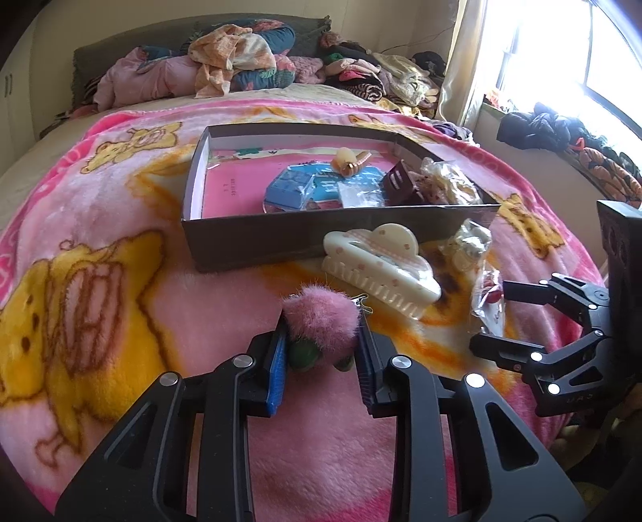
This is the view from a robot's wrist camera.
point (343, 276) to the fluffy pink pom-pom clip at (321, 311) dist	56 mm
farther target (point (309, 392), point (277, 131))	Point (277, 131)
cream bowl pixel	Not visible
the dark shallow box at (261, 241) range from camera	143 mm
